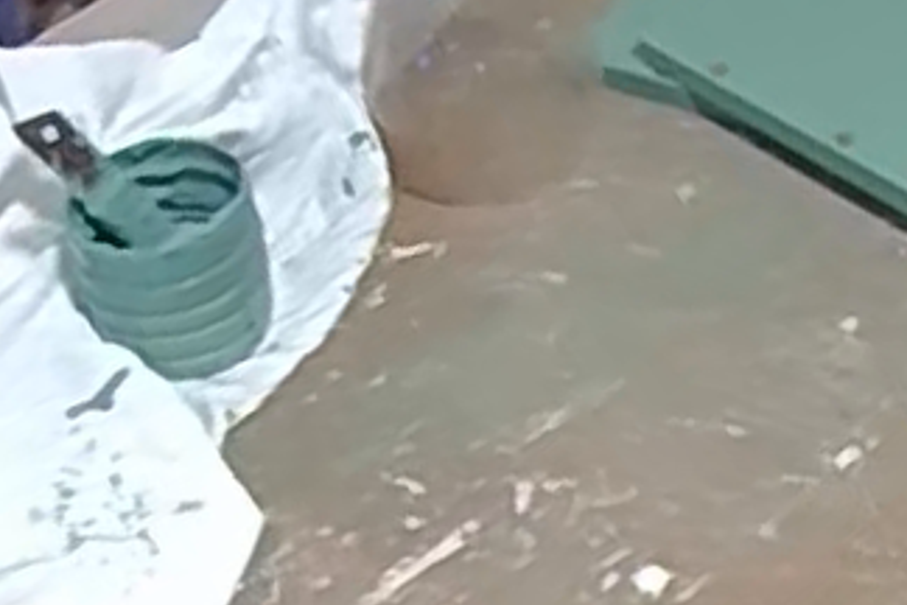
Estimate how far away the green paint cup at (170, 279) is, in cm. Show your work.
Edge pixels: (168, 137), (170, 380)
Physical span ≈ 8.6 cm
Span in the image = √((170 − 168)² + (380 − 137)²) = 243 px
Focal length ≈ 1660 px
Depth = focal length × physical span / span in the image = 1660 × 8.6 / 243 = 58.7 cm
